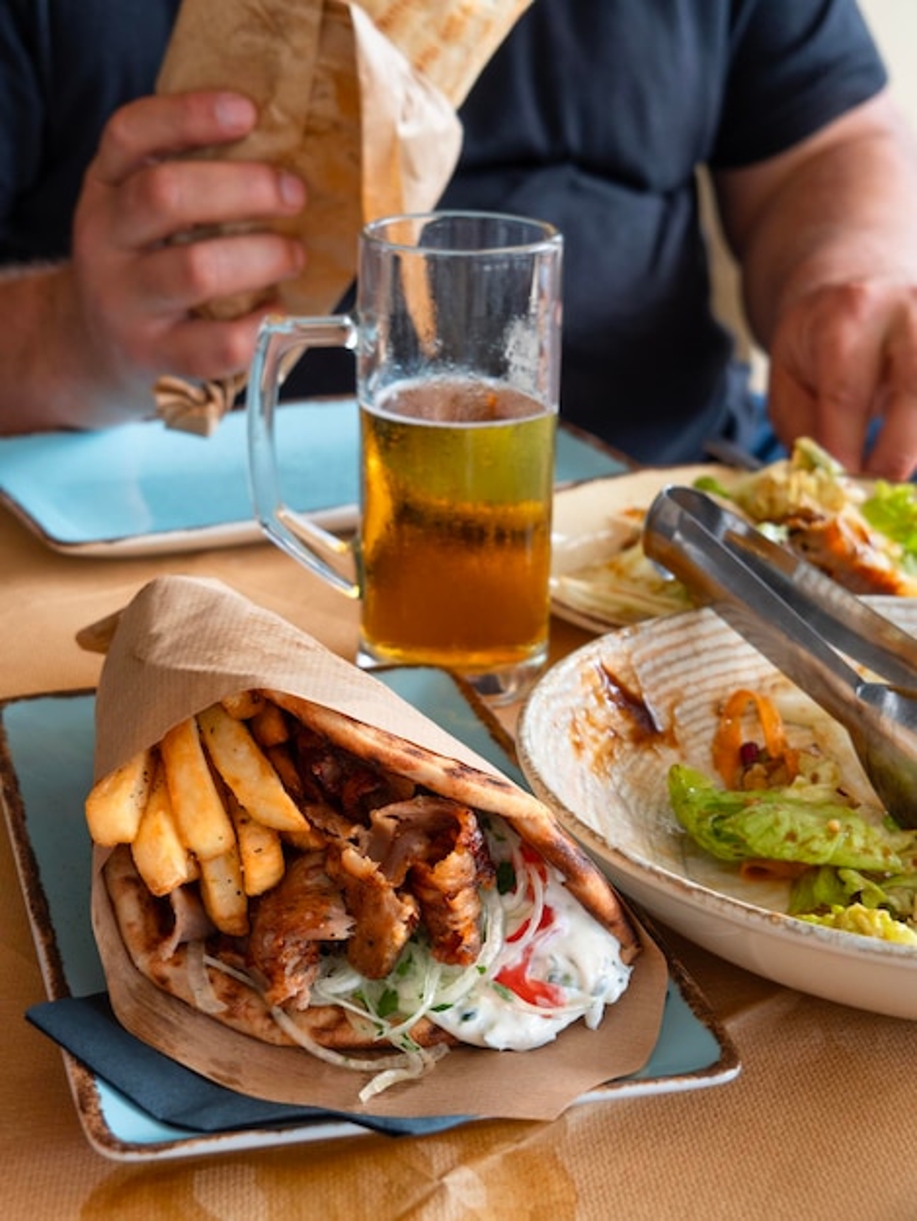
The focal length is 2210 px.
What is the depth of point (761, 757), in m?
0.738
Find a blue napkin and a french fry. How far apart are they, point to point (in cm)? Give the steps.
Blue napkin: pixel (182, 1083), depth ~ 56.1 cm
French fry: pixel (196, 794), depth ~ 60.3 cm
Gap in the image plane ~ 7.0 cm
Depth gap = 60.3 - 56.1 = 4.2 cm
Total distance = sqrt(gap in the image plane**2 + depth gap**2) = sqrt(7.0**2 + 4.2**2) = 8.2 cm
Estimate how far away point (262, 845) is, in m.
0.604
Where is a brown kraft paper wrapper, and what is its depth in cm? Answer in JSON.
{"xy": [272, 652], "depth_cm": 63.4}
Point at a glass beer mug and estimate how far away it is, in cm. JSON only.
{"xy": [439, 443], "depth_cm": 76.3}
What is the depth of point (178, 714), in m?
0.604
